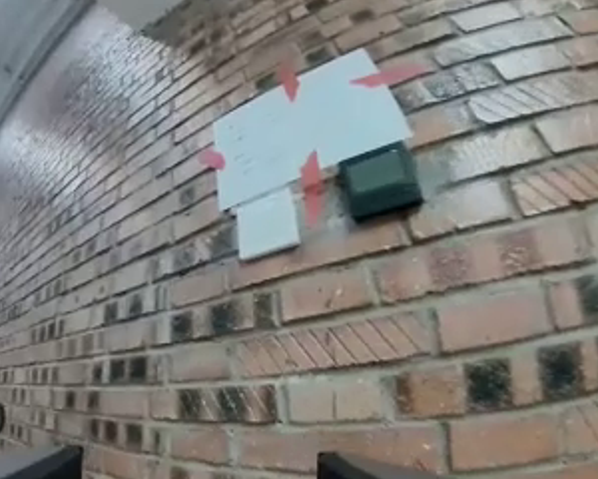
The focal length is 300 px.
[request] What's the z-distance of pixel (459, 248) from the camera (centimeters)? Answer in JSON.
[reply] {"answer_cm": 33.3}
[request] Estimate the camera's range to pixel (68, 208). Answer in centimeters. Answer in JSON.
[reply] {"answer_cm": 74.7}
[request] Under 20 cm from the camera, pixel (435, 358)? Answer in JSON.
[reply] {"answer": false}
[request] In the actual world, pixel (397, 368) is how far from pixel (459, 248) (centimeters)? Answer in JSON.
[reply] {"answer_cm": 14.1}
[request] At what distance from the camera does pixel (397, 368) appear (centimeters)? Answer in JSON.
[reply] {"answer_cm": 30.7}
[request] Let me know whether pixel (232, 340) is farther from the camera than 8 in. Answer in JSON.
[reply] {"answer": true}
